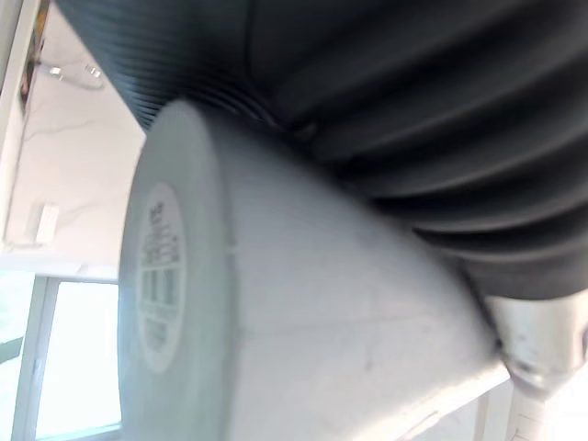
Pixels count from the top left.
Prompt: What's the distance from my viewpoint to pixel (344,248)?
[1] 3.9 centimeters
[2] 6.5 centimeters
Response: [2] 6.5 centimeters

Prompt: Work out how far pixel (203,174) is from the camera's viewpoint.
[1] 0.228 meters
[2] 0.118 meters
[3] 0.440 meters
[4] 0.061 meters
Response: [4] 0.061 meters

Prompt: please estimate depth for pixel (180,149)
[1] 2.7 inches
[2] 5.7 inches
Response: [1] 2.7 inches

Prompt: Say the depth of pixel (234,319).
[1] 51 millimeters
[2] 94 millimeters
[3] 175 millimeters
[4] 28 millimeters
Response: [1] 51 millimeters

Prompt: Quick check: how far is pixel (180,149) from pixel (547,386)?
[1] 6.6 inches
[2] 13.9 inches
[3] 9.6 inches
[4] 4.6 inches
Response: [4] 4.6 inches

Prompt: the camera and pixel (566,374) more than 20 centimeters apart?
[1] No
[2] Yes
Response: [1] No

